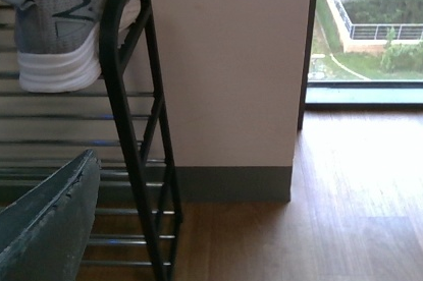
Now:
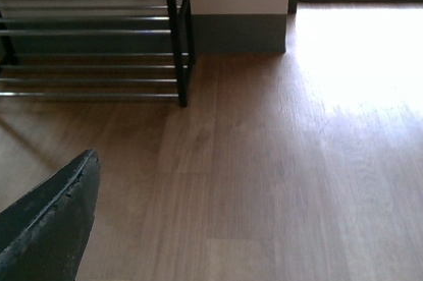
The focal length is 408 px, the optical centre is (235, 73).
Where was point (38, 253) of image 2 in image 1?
on the gripper
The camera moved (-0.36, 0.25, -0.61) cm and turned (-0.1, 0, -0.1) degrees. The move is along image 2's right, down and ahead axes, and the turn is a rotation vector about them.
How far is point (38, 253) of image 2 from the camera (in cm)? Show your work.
Same point in image 1: it moves with the camera, so can't triangulate
Depth: about 7.2 cm
